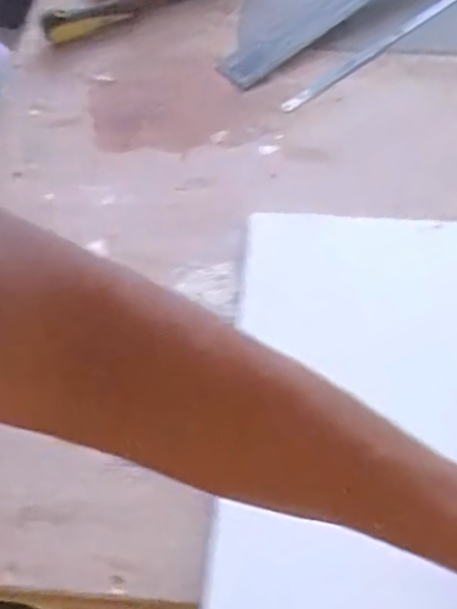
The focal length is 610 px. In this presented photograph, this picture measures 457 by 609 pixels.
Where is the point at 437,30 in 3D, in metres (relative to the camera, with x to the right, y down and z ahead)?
(0.236, -0.307, 0.706)

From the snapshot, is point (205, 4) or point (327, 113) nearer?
point (327, 113)

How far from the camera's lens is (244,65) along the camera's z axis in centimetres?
67.9

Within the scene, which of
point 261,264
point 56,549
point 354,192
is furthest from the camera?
point 354,192

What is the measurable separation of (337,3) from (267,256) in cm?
36.0

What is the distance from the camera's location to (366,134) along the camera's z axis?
2.026ft

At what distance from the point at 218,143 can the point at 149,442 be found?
411 mm

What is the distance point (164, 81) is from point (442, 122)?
296mm

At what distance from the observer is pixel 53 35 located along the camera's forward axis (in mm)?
697

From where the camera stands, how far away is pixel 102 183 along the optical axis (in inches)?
23.95

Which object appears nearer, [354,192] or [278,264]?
[278,264]

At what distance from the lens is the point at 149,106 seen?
658 mm

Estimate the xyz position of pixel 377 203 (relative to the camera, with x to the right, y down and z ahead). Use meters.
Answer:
(0.143, -0.095, 0.587)

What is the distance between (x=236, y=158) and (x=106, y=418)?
15.65 inches

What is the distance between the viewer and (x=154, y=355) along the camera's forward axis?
0.853ft

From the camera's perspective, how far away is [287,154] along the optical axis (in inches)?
23.81

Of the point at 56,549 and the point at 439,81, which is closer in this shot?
the point at 56,549

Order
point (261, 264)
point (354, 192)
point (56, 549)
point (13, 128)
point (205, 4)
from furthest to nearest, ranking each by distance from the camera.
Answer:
point (205, 4)
point (13, 128)
point (354, 192)
point (261, 264)
point (56, 549)

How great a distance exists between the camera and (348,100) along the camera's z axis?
64.6 cm

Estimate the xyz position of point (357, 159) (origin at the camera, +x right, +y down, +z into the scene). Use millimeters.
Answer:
(126, -140, 604)

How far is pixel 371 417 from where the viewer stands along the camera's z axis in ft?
0.99

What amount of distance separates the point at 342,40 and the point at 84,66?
0.28 m
